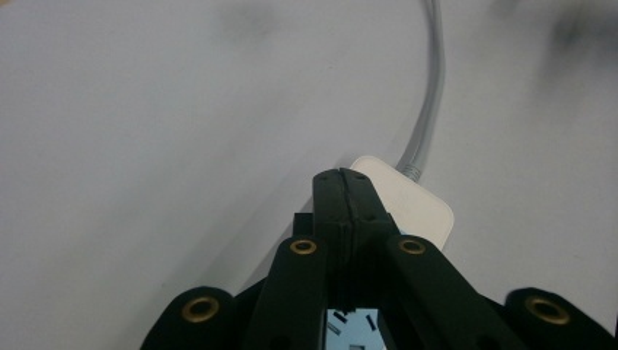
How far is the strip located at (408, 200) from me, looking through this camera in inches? 7.5
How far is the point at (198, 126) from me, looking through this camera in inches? 8.9
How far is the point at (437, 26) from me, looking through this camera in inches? 11.7
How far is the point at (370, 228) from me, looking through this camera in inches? 3.1
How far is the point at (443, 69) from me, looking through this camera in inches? 10.9
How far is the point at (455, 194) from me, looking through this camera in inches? 9.0
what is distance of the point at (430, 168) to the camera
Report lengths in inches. 9.3
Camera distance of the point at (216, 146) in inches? 8.8
